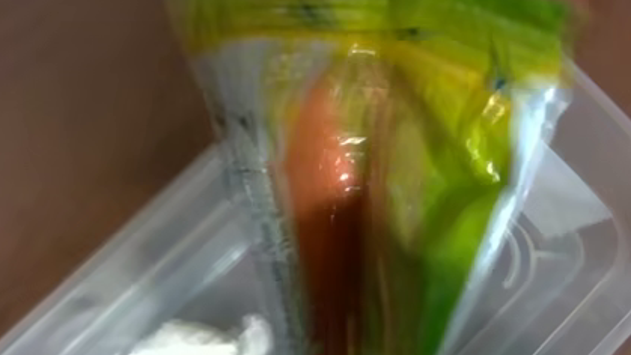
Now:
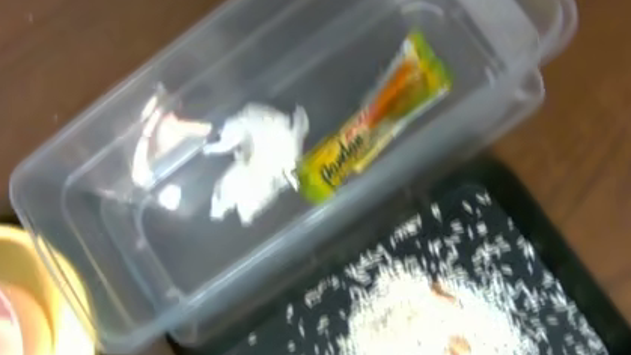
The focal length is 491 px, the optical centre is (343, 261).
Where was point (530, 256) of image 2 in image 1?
out of view
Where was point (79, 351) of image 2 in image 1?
out of view
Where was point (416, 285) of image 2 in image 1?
out of view
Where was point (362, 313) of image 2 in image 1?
out of view
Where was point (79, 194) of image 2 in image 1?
out of view
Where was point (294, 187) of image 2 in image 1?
out of view
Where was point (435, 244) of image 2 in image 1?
out of view
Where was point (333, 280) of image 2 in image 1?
out of view
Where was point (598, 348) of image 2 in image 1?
out of view
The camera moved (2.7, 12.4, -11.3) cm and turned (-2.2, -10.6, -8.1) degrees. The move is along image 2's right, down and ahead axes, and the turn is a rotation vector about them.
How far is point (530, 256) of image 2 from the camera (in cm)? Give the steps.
In image 1: out of view, so can't triangulate
Depth ≈ 33.7 cm
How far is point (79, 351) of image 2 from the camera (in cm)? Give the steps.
In image 1: out of view, so can't triangulate
Depth ≈ 37.6 cm
